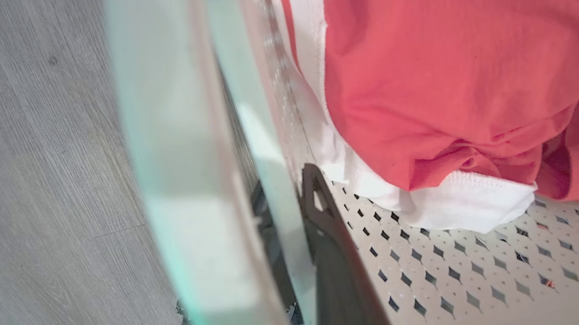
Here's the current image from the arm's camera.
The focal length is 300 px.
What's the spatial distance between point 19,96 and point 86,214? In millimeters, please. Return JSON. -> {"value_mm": 171}
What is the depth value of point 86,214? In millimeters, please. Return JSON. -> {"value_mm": 421}
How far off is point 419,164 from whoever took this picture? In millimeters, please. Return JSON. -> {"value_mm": 149}
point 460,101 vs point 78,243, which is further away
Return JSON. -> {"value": "point 78,243"}
